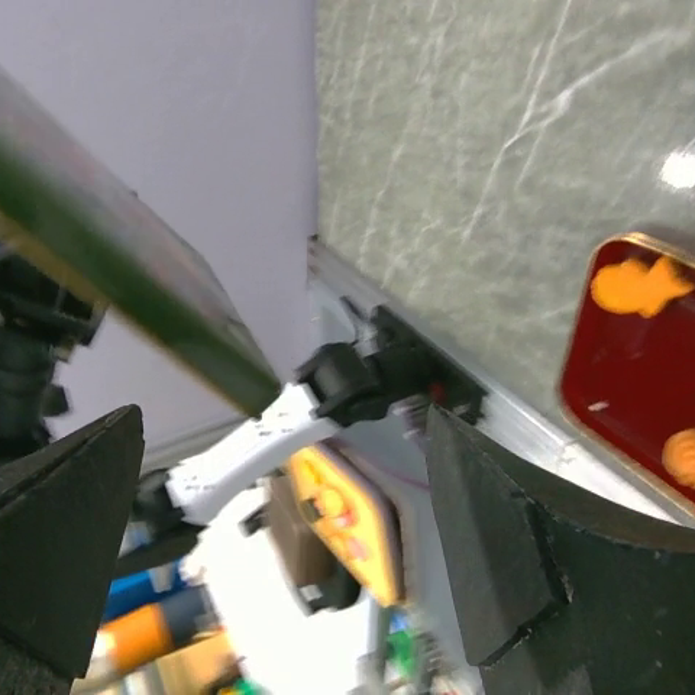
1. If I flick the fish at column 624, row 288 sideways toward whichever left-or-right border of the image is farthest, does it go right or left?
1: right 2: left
2
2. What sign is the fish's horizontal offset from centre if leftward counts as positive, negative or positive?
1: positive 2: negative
2
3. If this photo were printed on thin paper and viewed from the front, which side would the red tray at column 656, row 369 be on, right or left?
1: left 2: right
2
